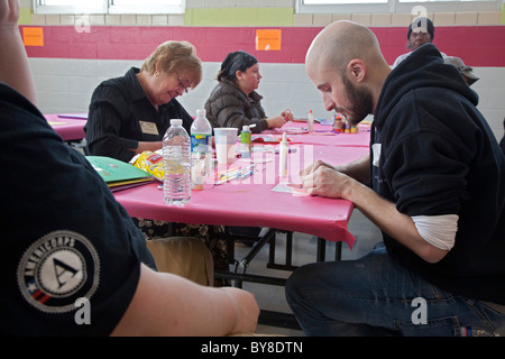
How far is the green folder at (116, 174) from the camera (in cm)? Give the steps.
Endpoints: (85, 156), (154, 179)
Actual size ≈ 26.6 cm
Size in pixels = √((154 - 85)² + (179 - 156)²) = 73 px
Focal length ≈ 400 px
Depth = focal length × actual size / size in pixels = 400 × 26.6 / 73 = 145.8 cm
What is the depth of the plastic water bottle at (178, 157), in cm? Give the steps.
Endpoints: (176, 119), (177, 205)
Actual size ≈ 28.8 cm
Size in pixels = √((177 - 176)² + (205 - 119)²) = 86 px
Depth = focal length × actual size / size in pixels = 400 × 28.8 / 86 = 134.0 cm
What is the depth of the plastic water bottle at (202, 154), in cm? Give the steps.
Endpoints: (200, 109), (202, 190)
Actual size ≈ 34.1 cm
Size in pixels = √((202 - 200)² + (190 - 109)²) = 81 px
Depth = focal length × actual size / size in pixels = 400 × 34.1 / 81 = 168.4 cm
